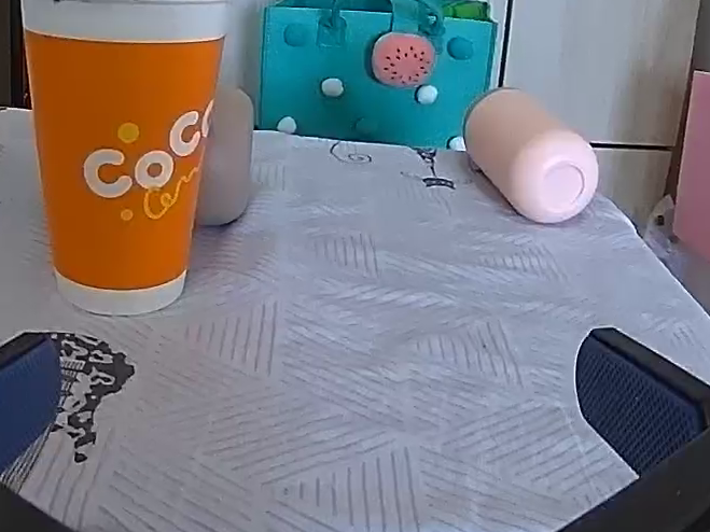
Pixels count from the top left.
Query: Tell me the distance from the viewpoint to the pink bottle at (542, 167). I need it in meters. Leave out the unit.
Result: 0.459
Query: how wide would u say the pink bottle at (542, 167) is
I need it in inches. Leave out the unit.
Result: 2.2
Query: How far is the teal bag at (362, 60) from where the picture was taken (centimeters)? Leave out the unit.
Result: 100.0
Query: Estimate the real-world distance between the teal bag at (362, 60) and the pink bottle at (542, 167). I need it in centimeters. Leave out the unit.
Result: 56.1
